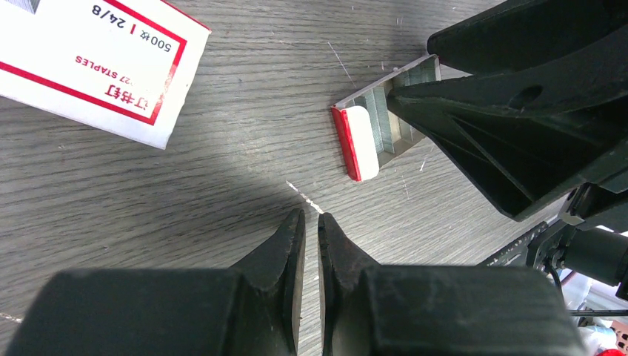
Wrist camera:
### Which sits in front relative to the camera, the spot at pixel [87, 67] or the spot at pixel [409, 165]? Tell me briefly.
The spot at pixel [87, 67], it seems.

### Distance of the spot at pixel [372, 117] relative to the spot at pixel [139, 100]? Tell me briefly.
Approximately 104 mm.

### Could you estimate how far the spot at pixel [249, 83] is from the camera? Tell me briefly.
120 mm.

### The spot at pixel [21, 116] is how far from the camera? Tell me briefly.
It's roughly 85 mm from the lens.

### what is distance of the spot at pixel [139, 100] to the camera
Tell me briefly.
That's 90 mm.

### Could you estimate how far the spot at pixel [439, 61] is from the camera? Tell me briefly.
I'd say 170 mm.

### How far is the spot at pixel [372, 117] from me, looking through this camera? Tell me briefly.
It's about 158 mm away.

